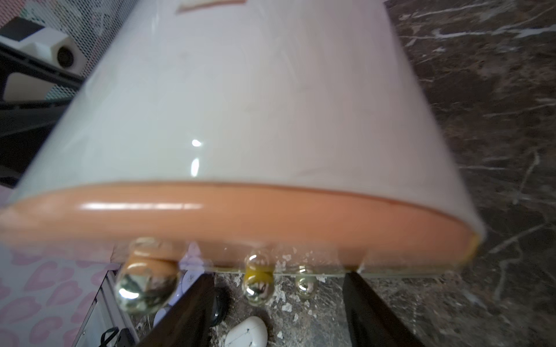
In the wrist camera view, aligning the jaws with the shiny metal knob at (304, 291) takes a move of 3 centimeters right and 14 centimeters down.
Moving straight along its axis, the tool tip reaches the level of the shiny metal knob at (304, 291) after 9 centimeters.
